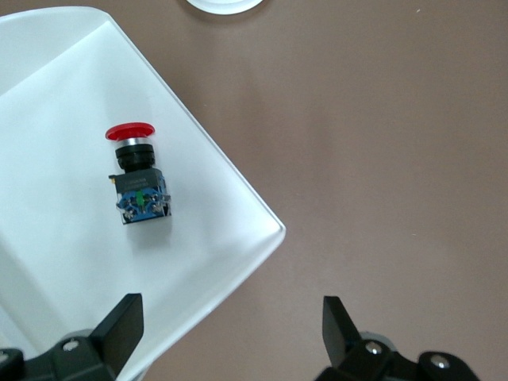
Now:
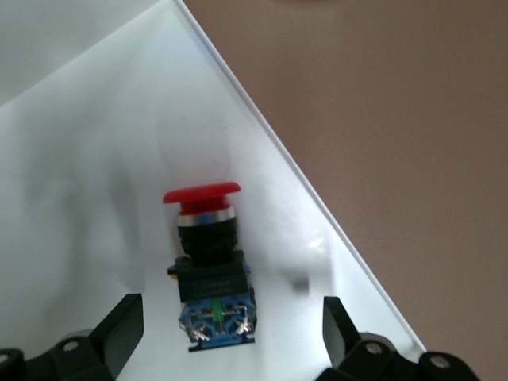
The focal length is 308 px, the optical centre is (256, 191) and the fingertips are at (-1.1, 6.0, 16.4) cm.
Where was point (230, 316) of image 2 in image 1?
[148, 201]
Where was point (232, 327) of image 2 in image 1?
[149, 208]
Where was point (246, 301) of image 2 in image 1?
[157, 190]
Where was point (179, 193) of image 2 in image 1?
[113, 129]
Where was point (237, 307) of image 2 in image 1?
[152, 195]
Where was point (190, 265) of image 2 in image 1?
[122, 176]
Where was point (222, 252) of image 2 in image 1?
[142, 163]
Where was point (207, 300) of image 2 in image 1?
[133, 191]
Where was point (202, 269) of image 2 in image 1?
[128, 173]
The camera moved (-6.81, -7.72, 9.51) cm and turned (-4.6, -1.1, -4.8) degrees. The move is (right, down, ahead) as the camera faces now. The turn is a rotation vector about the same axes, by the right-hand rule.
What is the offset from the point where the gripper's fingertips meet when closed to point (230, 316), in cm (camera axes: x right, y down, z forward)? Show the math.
In image 1: (148, 201)
Lens distortion: small
With the camera's turn undone = (148, 201) rotated by (4.6, 1.1, 4.8) degrees = (155, 168)
Disparity in y = 168 - 316 = -148 px
Pixels from centre = 168 - 191 = -23 px
Depth = (focal length * move down - pixels from centre * move ahead) / disparity = (308 * (-7.72) - (-23) * 9.51) / (-148) = (-2377.76 - (-218.73)) / (-148) = -2159.03 / (-148) = 14.6 cm
Right of the camera = (x - centre x) * depth / focal length = (230 - 256) * 14.6 / 308 = -1.2 cm
Down from the camera = (y - centre y) * depth / focal length = (316 - 191) * 14.6 / 308 = 5.9 cm
Offset = (right, down, depth) - fingertips = (-1.2, 5.9, 14.6) - (-1.1, 6.0, 16.4) = (-0.1, -0.1, -1.8) cm
Is that point where the fingertips would close? yes
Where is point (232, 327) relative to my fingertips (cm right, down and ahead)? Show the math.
In image 1: (149, 208)
Lens distortion: small
With the camera's turn undone = (149, 208) rotated by (4.6, 1.1, 4.8) degrees = (156, 175)
Disparity in y = 175 - 327 = -152 px
Pixels from centre = 175 - 191 = -16 px
Depth = (focal length * move down - pixels from centre * move ahead) / disparity = (308 * (-7.72) - (-16) * 9.51) / (-152) = (-2377.76 - (-152.16)) / (-152) = -2225.6 / (-152) = 14.6 cm
Right of the camera = (x - centre x) * depth / focal length = (232 - 256) * 14.6 / 308 = -1.1 cm
Down from the camera = (y - centre y) * depth / focal length = (327 - 191) * 14.6 / 308 = 6.4 cm
Offset = (right, down, depth) - fingertips = (-1.1, 6.4, 14.6) - (-1.1, 6.0, 16.4) = (0.0, 0.4, -1.8) cm
Is that point where the fingertips would close? yes
